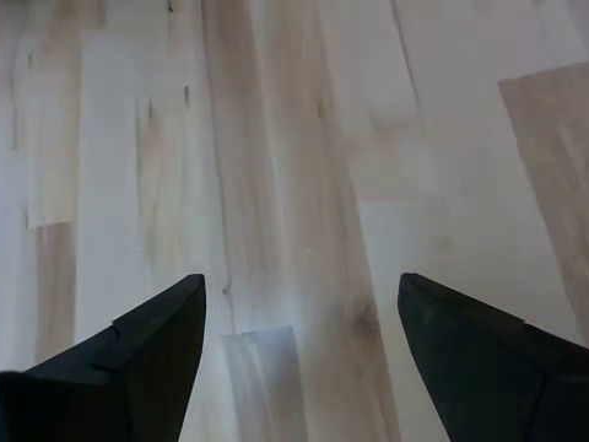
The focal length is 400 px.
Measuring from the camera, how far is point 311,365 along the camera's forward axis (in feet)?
0.669

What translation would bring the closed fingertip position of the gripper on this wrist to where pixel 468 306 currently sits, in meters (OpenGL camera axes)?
(0.034, 0.002, 0.024)

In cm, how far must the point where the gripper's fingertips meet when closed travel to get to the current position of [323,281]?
10.6

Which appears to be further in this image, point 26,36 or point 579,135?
point 26,36

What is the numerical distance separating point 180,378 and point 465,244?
0.169 meters

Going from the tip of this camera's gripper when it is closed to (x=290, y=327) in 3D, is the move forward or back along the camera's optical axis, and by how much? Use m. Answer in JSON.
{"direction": "forward", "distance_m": 0.101}

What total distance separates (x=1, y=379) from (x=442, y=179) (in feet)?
0.711

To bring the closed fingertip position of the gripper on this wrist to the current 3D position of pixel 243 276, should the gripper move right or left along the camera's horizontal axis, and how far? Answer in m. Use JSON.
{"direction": "left", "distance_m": 0.031}

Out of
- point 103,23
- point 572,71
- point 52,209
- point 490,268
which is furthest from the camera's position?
point 103,23

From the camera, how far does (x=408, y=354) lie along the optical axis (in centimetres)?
19.9

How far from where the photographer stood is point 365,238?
218mm

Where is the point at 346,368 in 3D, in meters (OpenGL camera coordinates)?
(0.026, -0.074, -0.201)

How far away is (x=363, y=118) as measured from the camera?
236 mm

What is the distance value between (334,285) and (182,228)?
3.78 inches

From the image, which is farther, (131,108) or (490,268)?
(131,108)

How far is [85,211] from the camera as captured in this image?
0.249 meters

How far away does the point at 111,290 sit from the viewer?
232 mm

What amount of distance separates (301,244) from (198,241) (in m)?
0.061

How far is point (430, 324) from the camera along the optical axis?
3.63 inches

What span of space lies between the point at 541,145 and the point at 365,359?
0.474 ft

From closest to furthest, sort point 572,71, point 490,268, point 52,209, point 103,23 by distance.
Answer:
point 490,268 < point 572,71 < point 52,209 < point 103,23

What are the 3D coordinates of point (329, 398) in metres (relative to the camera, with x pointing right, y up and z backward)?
(0.017, -0.089, -0.199)

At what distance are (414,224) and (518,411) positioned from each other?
0.508 feet

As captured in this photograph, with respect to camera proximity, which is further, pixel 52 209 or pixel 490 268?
pixel 52 209

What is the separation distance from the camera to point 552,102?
0.222 metres

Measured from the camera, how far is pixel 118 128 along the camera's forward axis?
0.263m

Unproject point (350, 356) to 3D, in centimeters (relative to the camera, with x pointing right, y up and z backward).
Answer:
(2.8, -6.9, -20.2)
